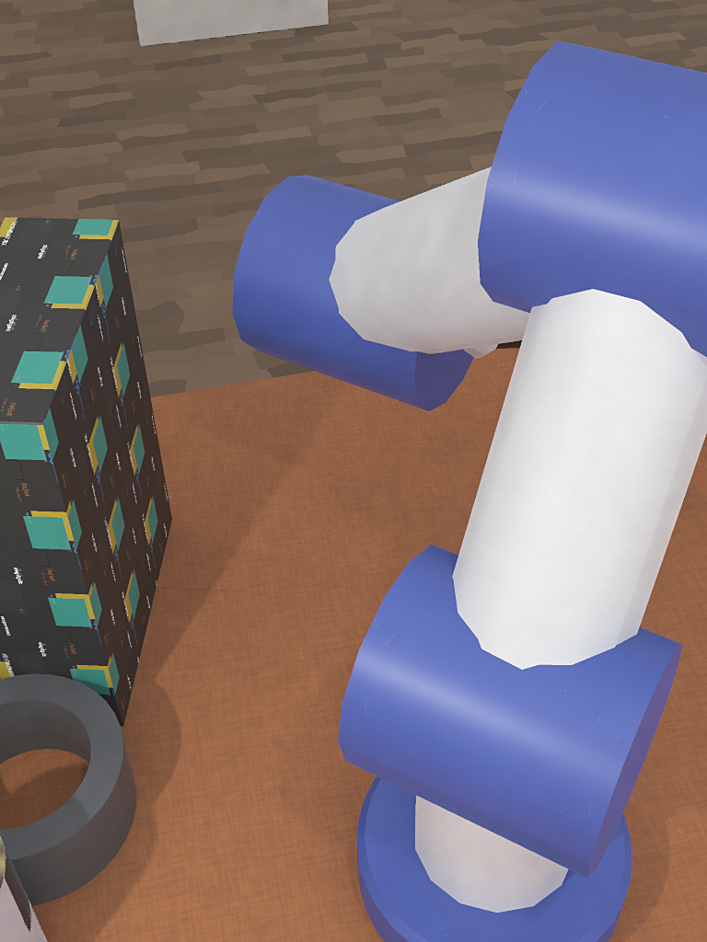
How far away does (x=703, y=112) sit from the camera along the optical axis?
1.334 feet

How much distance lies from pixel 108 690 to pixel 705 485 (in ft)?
1.379

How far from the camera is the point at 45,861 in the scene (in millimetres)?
578

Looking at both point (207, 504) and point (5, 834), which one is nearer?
point (5, 834)

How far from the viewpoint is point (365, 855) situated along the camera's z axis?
22.95 inches

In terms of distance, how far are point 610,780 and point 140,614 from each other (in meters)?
0.349

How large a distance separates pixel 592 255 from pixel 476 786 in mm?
210

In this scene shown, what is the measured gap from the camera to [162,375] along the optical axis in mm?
2139

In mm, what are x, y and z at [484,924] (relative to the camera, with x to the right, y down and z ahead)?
(61, 212, 557)

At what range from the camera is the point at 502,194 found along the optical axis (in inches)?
16.86

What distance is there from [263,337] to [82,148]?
2247mm

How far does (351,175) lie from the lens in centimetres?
262.3

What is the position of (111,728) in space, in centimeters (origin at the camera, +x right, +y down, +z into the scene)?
(-12.6, 13.4, 62.0)

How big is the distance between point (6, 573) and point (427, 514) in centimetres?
30.2

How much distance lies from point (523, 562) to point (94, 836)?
279mm

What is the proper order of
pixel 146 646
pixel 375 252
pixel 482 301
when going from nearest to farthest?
pixel 482 301 → pixel 375 252 → pixel 146 646

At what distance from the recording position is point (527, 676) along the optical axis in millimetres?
462

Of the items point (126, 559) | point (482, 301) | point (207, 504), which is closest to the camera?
point (482, 301)

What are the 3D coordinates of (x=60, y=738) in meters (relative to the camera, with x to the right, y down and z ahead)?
(-0.162, 0.148, 0.658)

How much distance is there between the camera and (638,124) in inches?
16.17

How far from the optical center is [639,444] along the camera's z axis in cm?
43.8

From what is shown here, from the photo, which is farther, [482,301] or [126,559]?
[126,559]
